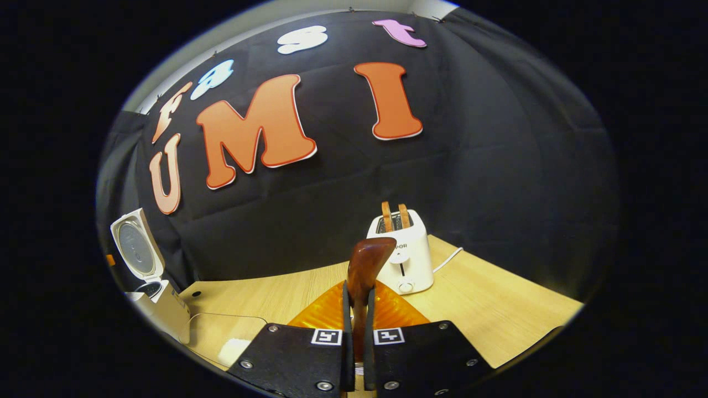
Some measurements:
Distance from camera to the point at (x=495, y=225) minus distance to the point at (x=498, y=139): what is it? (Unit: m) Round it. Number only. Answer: 0.07
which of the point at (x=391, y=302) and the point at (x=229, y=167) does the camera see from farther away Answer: point at (x=229, y=167)
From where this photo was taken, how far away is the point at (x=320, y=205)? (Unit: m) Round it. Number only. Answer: 0.47
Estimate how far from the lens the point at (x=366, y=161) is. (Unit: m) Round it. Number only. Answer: 0.46
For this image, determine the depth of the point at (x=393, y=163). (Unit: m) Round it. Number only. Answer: 0.47
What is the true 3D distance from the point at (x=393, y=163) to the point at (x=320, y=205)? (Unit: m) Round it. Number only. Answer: 0.24
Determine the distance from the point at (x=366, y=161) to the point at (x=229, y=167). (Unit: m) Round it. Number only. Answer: 0.39
